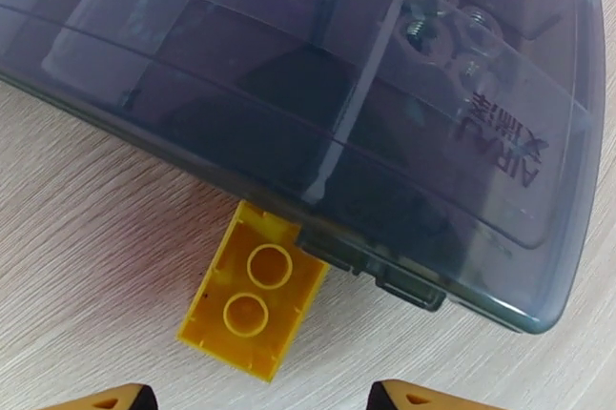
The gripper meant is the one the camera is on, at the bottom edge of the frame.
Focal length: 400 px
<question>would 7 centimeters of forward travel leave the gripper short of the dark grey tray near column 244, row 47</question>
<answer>no</answer>
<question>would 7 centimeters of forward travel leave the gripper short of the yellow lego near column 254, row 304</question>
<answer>no</answer>
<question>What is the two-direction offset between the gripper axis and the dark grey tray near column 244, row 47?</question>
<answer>left 0.5 centimeters / up 7.7 centimeters</answer>
